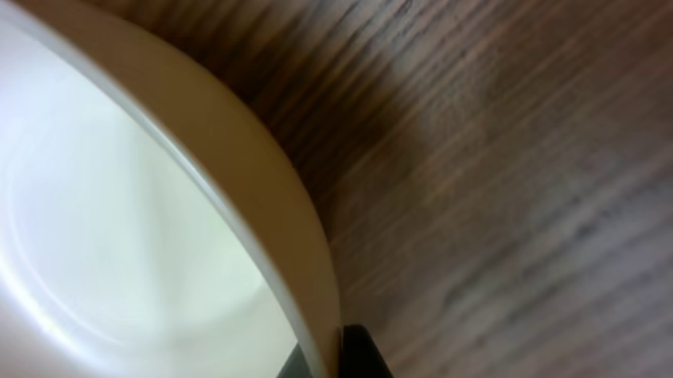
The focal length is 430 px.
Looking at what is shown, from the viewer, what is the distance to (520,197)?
125mm

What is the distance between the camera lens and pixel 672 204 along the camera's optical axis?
0.381ft

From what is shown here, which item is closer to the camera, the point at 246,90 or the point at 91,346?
the point at 246,90

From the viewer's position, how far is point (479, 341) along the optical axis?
146 millimetres

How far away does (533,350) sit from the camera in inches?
5.61

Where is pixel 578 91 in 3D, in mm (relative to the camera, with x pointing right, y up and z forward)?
(62, 25, 111)

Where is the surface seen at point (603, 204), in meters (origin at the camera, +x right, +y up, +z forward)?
(0.075, -0.004, 0.120)

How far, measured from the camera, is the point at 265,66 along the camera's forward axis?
0.415 ft

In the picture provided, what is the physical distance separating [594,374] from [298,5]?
0.149 metres

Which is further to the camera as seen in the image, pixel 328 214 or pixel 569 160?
pixel 328 214

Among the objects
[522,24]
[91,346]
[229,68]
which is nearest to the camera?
[522,24]

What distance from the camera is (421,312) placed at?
5.78 inches

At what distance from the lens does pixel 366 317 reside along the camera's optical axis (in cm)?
15.2

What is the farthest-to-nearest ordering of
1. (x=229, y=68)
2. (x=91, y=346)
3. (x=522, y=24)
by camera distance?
1. (x=91, y=346)
2. (x=229, y=68)
3. (x=522, y=24)

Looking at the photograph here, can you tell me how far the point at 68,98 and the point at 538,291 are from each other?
6.35 inches

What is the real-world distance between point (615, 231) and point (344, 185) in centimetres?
7.9

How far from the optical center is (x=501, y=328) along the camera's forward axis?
0.466 ft

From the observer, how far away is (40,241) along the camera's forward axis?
159 mm

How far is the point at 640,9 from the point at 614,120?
1.05 inches

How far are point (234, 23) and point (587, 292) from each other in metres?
0.133

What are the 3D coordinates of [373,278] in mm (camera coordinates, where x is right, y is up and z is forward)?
(13, -30, 146)

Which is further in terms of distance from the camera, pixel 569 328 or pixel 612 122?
pixel 569 328

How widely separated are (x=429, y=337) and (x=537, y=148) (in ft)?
0.243
